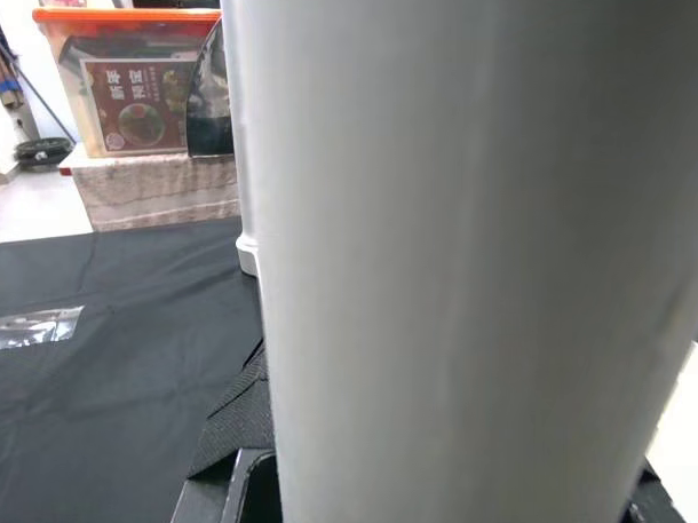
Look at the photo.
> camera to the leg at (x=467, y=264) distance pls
0.044 metres.
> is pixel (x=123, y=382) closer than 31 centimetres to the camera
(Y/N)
N.
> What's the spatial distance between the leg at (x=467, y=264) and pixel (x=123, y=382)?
0.420 metres.
